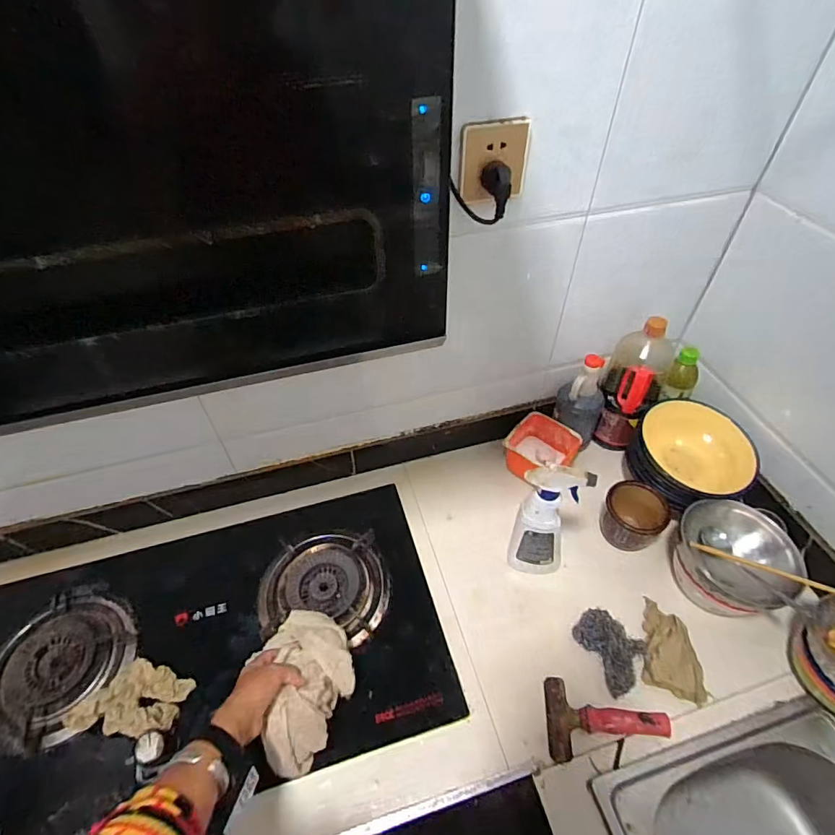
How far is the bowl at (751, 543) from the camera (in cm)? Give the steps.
Edge pixels: (670, 561), (804, 561)
True size: about 20.2 cm
Size in the image = 804 - 670 = 134 px
Focal length: about 480 px
Distance = focal length * true size / size in the image = 480 * 20.2 / 134 = 72.4 cm
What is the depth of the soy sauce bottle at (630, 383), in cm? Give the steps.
Edge pixels: (660, 316), (604, 448)
True size: about 26.5 cm
Size in the image = sqrt((660 - 604)^2 + (448 - 316)^2) = 143 px
Distance = focal length * true size / size in the image = 480 * 26.5 / 143 = 89.0 cm
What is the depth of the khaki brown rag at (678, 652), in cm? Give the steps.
Edge pixels: (644, 598), (703, 705)
True size: about 18.1 cm
Size in the image = sqrt((703 - 644)^2 + (705 - 598)^2) = 122 px
Distance = focal length * true size / size in the image = 480 * 18.1 / 122 = 71.2 cm
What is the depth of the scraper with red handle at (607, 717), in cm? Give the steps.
Edge pixels: (545, 721), (670, 721)
True size: about 17.0 cm
Size in the image = 670 - 545 = 125 px
Distance = focal length * true size / size in the image = 480 * 17.0 / 125 = 65.3 cm
